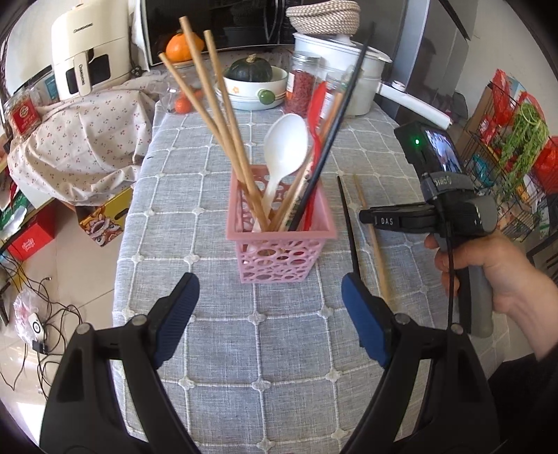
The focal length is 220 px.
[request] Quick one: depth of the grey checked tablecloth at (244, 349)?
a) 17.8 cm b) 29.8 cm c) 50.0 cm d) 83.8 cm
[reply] a
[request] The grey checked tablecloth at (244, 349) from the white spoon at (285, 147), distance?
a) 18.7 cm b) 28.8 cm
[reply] a
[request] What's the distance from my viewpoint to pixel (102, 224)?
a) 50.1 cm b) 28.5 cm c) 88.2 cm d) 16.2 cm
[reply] a
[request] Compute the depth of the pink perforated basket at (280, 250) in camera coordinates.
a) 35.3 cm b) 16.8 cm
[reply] b
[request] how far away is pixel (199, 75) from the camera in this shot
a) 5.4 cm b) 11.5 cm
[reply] b
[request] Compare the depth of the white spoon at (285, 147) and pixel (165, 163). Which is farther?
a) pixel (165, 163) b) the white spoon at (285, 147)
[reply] a
